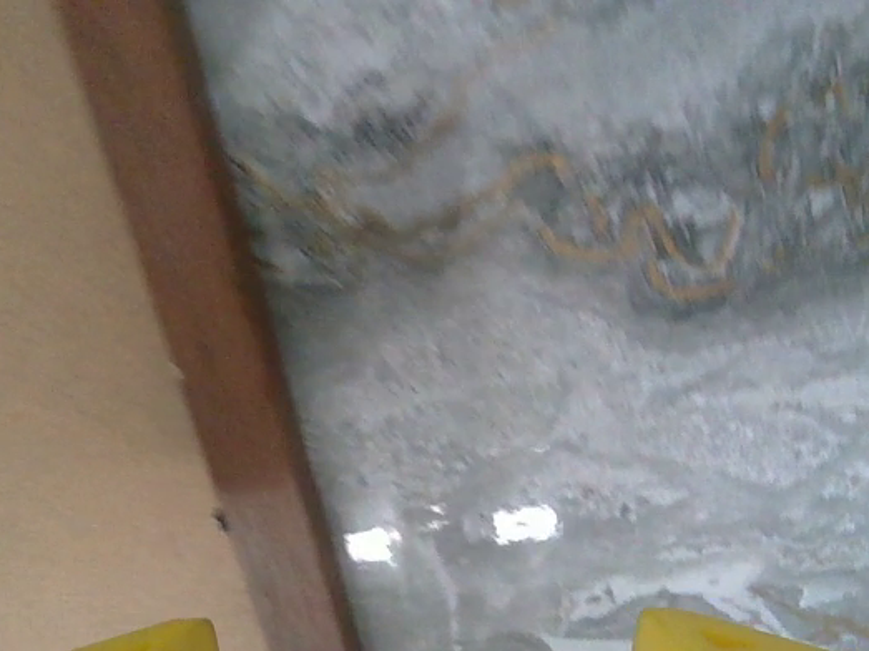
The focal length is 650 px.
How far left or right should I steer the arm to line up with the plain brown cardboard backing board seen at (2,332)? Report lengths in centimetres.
7.8 cm to the left
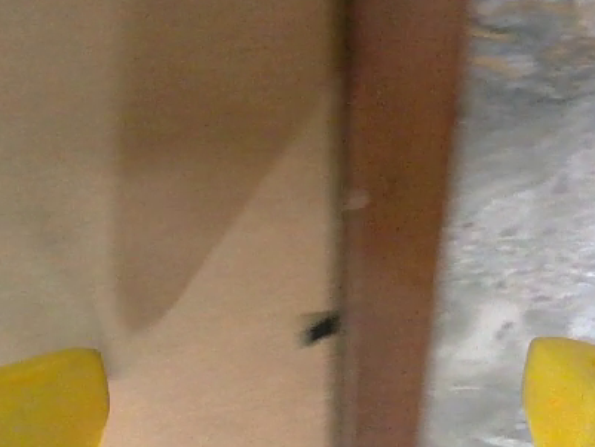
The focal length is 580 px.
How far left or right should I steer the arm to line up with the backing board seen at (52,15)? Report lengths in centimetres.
3.6 cm to the left
